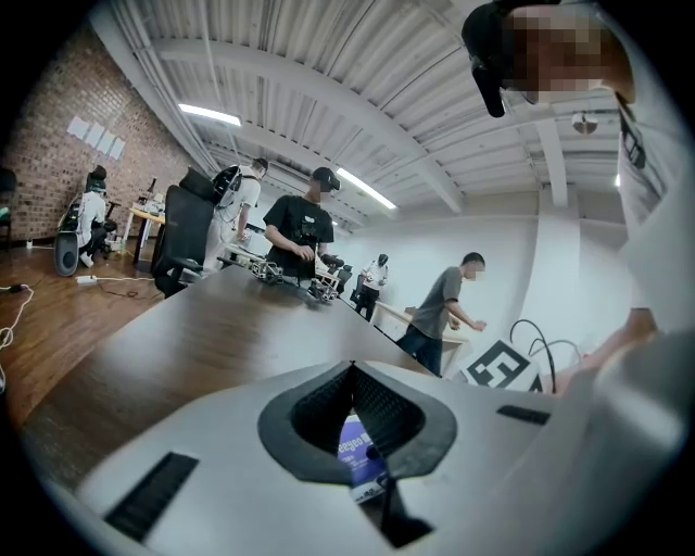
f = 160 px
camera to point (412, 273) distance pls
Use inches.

119 inches

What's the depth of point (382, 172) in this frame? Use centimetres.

263 centimetres

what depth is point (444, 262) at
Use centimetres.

251 centimetres

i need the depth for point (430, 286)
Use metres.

2.63 metres

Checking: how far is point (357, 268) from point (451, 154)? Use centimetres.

346 centimetres

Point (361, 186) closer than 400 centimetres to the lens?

yes

